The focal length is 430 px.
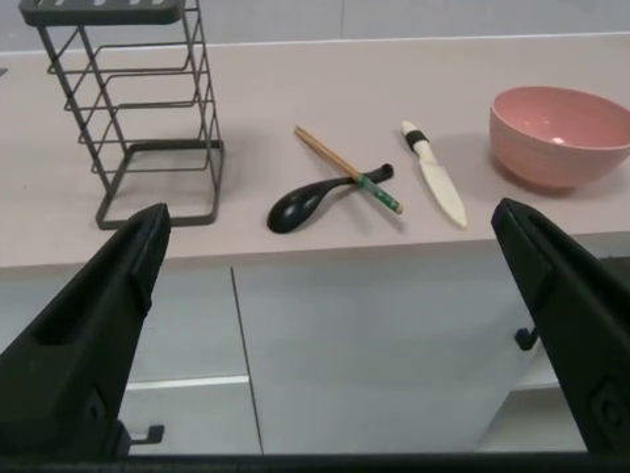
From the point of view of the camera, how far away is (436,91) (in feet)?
2.23

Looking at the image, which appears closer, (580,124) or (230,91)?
(580,124)

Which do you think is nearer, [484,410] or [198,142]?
[198,142]

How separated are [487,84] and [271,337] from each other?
1.728 ft

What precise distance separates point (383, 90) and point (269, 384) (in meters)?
0.47

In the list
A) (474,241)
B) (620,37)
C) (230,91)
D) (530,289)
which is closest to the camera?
(530,289)

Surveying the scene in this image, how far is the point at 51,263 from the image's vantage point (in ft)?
1.27

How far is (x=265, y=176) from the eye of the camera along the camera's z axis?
0.49m

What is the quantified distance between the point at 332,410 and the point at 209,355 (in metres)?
0.23

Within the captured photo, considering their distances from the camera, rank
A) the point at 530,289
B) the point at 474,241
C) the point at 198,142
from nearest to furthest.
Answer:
the point at 530,289 < the point at 474,241 < the point at 198,142

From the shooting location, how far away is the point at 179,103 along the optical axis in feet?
2.06

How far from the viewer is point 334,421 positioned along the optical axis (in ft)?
2.20

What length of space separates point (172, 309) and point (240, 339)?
0.294ft

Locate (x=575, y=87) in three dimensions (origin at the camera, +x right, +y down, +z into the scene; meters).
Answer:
(0.414, -0.237, 0.700)

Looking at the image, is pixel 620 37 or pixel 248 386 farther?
pixel 620 37

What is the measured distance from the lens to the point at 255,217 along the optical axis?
43.7cm

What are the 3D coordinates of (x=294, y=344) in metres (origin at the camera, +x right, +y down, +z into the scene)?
(-0.026, 0.130, 0.516)

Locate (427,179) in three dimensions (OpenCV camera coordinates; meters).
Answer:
(0.122, -0.063, 0.479)

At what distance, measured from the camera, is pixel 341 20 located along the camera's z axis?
2.713 ft

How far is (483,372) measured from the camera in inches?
24.05

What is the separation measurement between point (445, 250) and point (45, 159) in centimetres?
47.8

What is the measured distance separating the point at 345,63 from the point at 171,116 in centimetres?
33.3

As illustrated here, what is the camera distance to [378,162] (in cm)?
51.8
